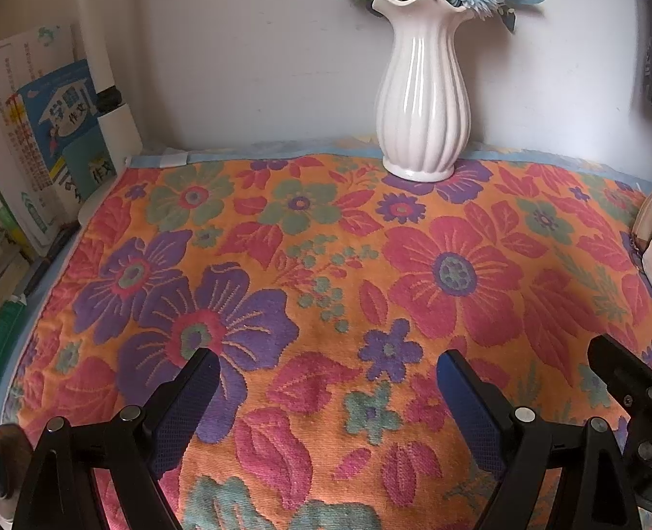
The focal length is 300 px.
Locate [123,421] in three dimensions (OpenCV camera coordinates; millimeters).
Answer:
(-56, 43, 60)

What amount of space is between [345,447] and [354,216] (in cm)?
16.4

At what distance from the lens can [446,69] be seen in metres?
0.187

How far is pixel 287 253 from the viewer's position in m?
0.199

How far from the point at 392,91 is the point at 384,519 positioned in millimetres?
279

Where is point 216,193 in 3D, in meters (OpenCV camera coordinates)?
(-0.104, -0.069, 0.265)

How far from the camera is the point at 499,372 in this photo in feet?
0.414

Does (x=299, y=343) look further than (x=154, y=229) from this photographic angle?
No

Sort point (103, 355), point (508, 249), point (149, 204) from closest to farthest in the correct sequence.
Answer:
1. point (103, 355)
2. point (508, 249)
3. point (149, 204)

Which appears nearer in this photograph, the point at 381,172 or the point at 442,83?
the point at 442,83

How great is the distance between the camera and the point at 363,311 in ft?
0.534

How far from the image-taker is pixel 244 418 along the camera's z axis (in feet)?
0.398

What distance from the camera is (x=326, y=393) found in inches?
5.10

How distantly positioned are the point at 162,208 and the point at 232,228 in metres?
0.092

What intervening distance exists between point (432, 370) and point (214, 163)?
0.289 metres

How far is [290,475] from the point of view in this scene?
10.2cm

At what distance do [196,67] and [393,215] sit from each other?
309 millimetres

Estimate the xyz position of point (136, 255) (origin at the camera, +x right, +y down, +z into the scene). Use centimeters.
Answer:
(-15.8, -0.9, 21.3)

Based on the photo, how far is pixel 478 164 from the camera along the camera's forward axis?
278 millimetres

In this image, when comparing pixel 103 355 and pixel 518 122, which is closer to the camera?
pixel 103 355

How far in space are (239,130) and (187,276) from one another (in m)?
0.248

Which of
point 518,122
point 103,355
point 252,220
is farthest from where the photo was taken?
point 518,122

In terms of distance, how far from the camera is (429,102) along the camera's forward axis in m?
0.202
